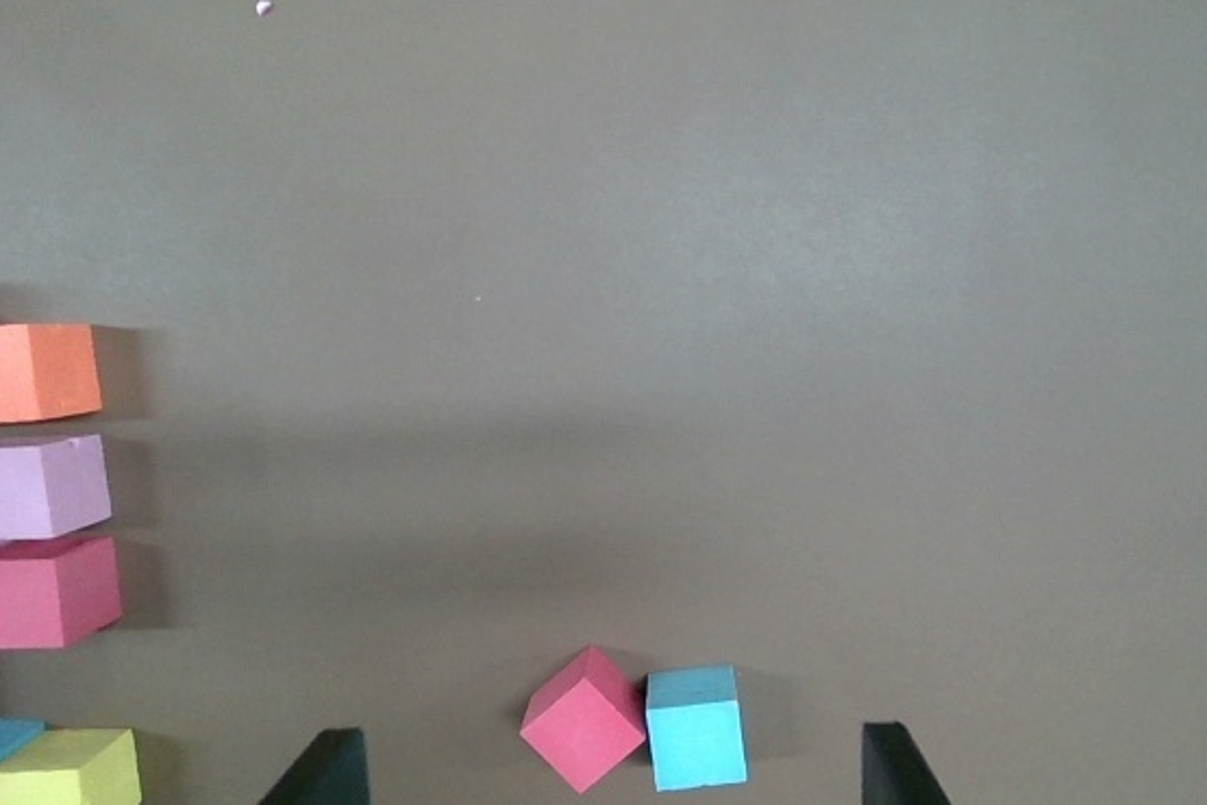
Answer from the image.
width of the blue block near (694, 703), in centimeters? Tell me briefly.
The width across the blue block near (694, 703) works out to 6.0 centimeters.

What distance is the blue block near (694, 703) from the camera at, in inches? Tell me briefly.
The blue block near (694, 703) has a depth from the camera of 22.0 inches.

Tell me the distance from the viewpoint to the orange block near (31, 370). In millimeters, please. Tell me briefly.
Relative to the camera, the orange block near (31, 370) sits at a depth of 509 millimeters.

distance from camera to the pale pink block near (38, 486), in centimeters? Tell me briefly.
In camera coordinates, the pale pink block near (38, 486) has a depth of 52.1 centimeters.

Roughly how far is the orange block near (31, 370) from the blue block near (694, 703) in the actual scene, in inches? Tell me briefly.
distance from the orange block near (31, 370) to the blue block near (694, 703) is roughly 18.3 inches

